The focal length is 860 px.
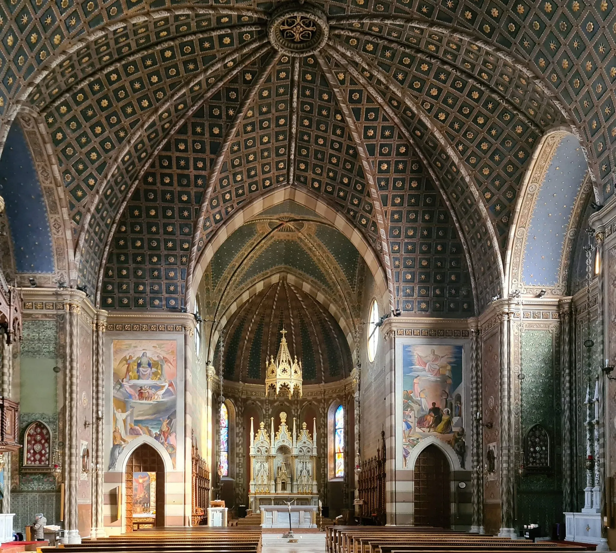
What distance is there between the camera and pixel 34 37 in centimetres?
1897

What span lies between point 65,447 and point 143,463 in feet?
18.0

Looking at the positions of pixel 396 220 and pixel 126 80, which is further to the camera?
pixel 396 220

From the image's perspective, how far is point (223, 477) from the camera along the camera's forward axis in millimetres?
45938

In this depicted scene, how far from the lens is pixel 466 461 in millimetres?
29062

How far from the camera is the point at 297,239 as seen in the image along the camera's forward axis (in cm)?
3941

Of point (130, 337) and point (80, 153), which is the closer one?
point (80, 153)

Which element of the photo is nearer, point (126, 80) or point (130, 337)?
point (126, 80)

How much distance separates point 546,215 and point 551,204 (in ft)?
1.33

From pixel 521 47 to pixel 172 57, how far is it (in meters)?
9.64

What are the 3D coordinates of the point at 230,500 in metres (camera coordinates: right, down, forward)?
(-4.12, 11.93, 45.62)

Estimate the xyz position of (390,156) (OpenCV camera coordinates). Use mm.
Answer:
(2753, -4006, 28703)

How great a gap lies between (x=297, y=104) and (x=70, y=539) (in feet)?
48.7

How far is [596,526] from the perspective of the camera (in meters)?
19.9

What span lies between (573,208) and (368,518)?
54.6 ft

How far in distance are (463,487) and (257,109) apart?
1430 cm

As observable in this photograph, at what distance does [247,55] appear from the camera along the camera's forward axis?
83.5ft

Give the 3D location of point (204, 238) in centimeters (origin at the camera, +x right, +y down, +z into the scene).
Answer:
(-364, -133, 3034)

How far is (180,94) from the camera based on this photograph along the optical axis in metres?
25.6

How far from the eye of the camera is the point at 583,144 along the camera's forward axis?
790 inches

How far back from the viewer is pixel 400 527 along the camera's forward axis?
26156 millimetres
